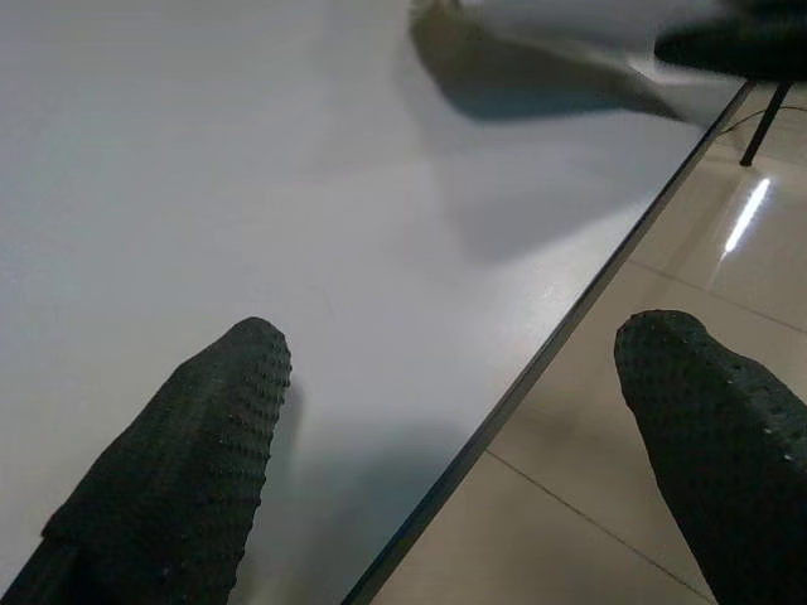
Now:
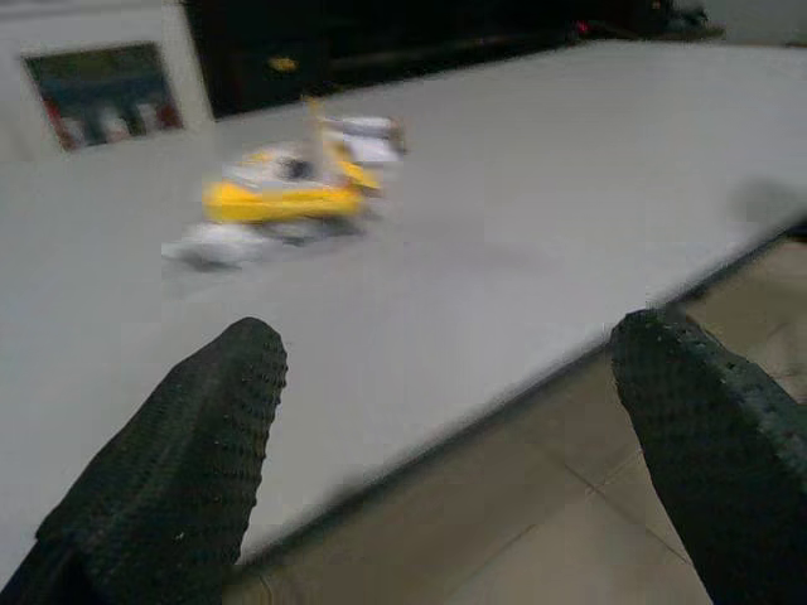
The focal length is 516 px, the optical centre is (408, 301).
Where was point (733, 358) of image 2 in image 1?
on the gripper
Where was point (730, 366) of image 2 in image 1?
on the gripper
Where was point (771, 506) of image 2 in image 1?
on the gripper
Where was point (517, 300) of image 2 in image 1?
out of view
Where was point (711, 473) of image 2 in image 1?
on the gripper
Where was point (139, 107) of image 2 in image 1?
out of view
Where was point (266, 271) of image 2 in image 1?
out of view
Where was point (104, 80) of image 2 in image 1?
out of view
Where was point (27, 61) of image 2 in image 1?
out of view
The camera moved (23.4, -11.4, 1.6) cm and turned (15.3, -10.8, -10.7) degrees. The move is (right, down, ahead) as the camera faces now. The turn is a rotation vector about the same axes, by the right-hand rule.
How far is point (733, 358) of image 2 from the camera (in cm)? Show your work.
Same point in image 1: it moves with the camera, so can't triangulate
Depth ≈ 7.5 cm
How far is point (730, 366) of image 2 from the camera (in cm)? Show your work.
Same point in image 1: it moves with the camera, so can't triangulate
Depth ≈ 7.4 cm
